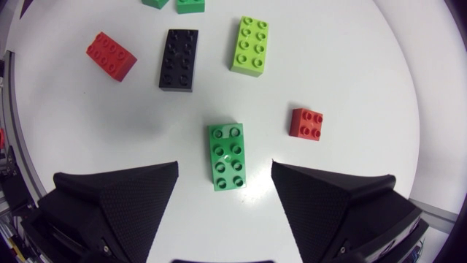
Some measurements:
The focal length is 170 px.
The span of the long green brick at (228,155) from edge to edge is 3.1 cm.
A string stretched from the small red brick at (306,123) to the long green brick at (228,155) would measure 9.0 cm.
